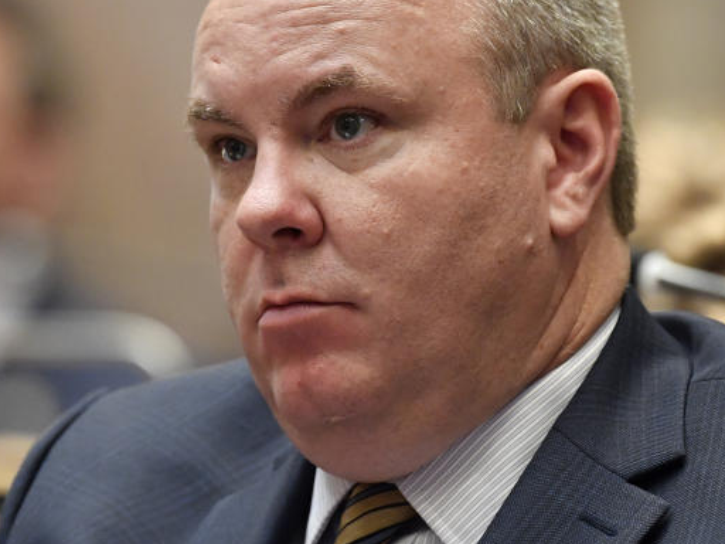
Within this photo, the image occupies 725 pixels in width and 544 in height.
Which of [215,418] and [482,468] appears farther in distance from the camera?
[215,418]

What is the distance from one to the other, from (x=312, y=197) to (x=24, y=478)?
1089 millimetres

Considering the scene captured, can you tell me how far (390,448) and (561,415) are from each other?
0.21m

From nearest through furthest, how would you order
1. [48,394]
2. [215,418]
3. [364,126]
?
[364,126] < [215,418] < [48,394]

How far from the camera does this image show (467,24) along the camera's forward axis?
4021 millimetres

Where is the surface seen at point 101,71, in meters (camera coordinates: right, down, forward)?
(-1.13, -0.87, 15.77)

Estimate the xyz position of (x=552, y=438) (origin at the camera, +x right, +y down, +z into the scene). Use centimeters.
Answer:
(21, 19, 406)

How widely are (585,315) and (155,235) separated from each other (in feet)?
37.1

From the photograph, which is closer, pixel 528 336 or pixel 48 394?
pixel 528 336

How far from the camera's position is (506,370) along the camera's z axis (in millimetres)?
4093

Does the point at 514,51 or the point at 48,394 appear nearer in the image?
the point at 514,51

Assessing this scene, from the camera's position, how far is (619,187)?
4.43 m

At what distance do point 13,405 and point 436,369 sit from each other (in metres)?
6.65

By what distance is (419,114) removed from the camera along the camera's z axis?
397 centimetres

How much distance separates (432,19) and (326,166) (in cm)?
20

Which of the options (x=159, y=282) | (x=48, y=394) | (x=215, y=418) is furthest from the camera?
(x=159, y=282)

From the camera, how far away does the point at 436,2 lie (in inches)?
158

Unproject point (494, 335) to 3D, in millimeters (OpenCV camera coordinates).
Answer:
(147, 70, 4046)

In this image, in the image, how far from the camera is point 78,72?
51.2ft

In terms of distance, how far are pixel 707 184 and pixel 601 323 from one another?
103 inches

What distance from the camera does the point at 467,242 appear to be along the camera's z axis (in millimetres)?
3977

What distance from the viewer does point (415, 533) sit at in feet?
13.5

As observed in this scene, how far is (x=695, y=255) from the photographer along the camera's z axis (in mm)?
6463
